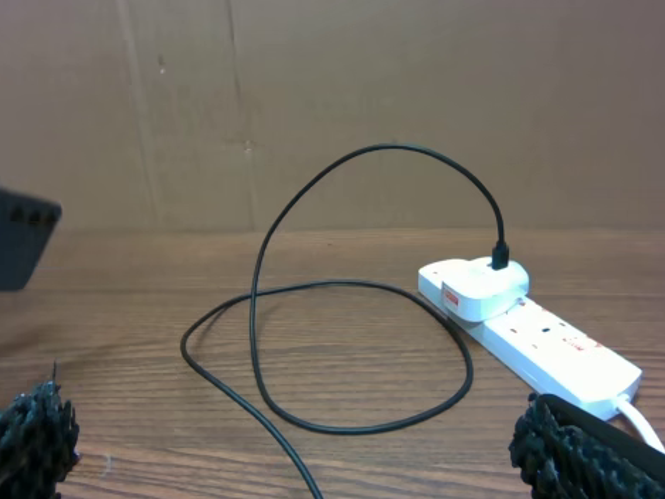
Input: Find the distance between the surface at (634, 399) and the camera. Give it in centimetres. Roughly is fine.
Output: The range from the camera to the surface at (634, 399) is 34 centimetres.
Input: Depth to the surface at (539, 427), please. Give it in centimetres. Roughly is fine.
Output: The distance from the camera to the surface at (539, 427) is 9 centimetres.
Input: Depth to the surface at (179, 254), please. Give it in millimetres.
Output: The surface at (179, 254) has a depth from the camera of 593 millimetres.
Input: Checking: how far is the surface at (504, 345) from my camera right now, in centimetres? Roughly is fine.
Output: The z-distance from the camera to the surface at (504, 345) is 37 centimetres.
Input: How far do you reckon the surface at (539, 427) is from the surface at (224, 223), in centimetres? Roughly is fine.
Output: distance from the surface at (539, 427) to the surface at (224, 223) is roughly 60 centimetres
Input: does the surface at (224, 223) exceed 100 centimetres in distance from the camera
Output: no
